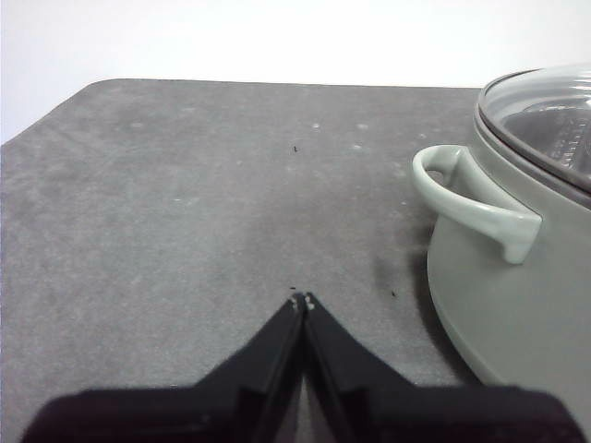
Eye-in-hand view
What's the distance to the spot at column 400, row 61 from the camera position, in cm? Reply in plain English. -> It's about 72.5 centimeters away.
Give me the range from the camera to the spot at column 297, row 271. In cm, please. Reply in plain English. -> It's about 32.0 centimeters away.
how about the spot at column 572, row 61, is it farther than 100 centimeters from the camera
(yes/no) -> No
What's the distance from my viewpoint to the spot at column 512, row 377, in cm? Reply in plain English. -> It's about 20.3 centimeters away.
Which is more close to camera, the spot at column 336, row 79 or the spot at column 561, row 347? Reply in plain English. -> The closer one is the spot at column 561, row 347.
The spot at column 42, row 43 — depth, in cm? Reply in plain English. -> About 69.7 centimeters.
